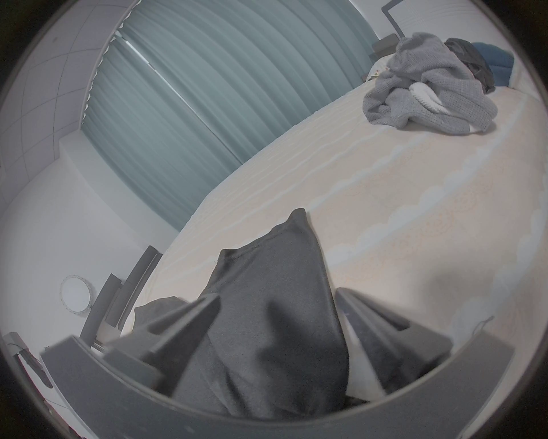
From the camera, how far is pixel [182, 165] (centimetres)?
141.3 centimetres

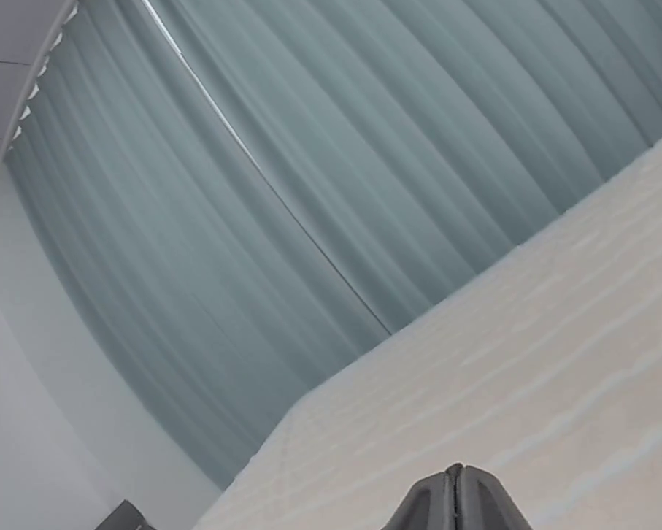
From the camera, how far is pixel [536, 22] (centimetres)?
102.2 centimetres

